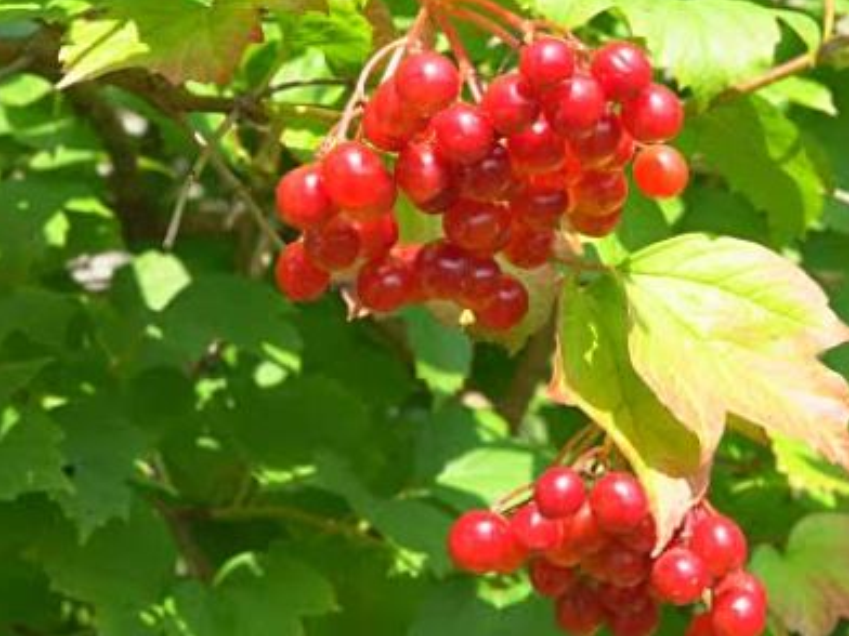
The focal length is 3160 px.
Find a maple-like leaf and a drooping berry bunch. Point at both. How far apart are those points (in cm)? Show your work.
Maple-like leaf: pixel (737, 342), depth ≈ 46.3 cm
Drooping berry bunch: pixel (479, 176), depth ≈ 43.1 cm
Difference across the image ≈ 4.2 cm
Depth difference = 46.3 − 43.1 = 3.2 cm
Distance = √(difference across the image² + depth difference²) = √(4.2² + 3.2²) = 5.3 cm
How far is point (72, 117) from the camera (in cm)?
64.6
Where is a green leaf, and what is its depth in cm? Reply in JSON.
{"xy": [683, 29], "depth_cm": 52.1}
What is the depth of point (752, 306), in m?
0.464
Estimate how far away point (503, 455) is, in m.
0.590
